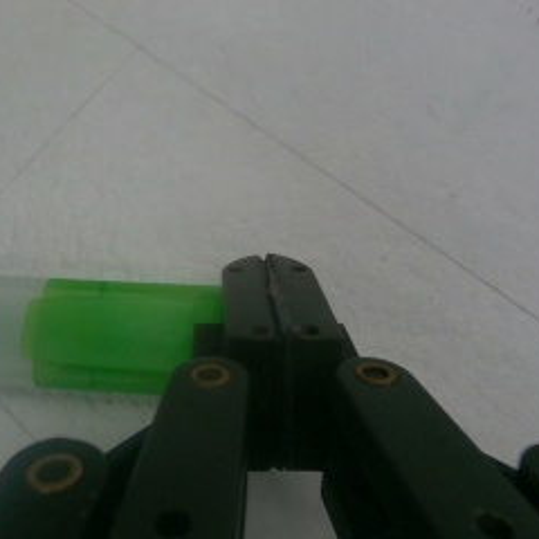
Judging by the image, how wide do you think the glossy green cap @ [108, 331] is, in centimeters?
1.9
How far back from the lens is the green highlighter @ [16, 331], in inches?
3.8
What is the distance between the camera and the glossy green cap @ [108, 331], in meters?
0.088
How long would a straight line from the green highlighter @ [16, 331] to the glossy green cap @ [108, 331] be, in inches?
0.9
